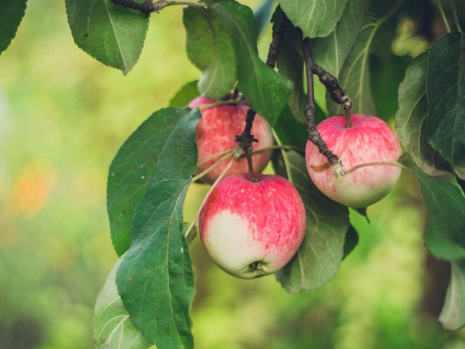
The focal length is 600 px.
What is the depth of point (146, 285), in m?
0.299
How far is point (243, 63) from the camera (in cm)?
28.7
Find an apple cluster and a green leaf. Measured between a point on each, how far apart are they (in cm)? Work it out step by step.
Apple cluster: pixel (273, 200), depth ≈ 34.5 cm
Green leaf: pixel (149, 165), depth ≈ 35.7 cm
Difference across the image ≈ 7.5 cm
Depth difference = 35.7 - 34.5 = 1.2 cm
Distance = √(difference across the image² + depth difference²) = √(7.5² + 1.2²) = 7.6 cm
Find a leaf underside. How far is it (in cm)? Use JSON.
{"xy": [461, 293], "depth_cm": 30.5}
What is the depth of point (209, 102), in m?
0.403
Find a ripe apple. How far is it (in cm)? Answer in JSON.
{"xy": [252, 224], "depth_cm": 33.9}
